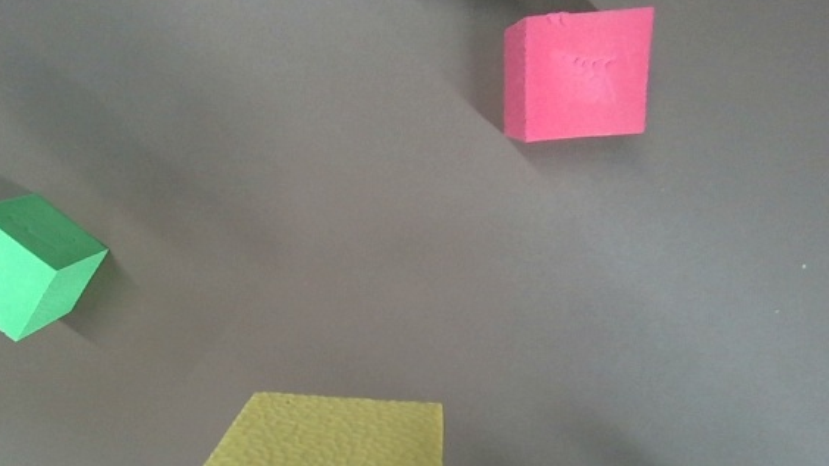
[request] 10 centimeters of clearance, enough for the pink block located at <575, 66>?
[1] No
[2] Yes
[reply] [2]
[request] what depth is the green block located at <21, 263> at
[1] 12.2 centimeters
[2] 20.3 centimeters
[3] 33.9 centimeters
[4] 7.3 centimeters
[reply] [3]
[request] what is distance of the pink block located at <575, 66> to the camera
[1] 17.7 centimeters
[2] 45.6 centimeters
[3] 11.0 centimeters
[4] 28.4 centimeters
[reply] [4]
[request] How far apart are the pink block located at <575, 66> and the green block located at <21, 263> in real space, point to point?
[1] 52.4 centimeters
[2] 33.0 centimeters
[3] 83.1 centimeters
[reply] [2]
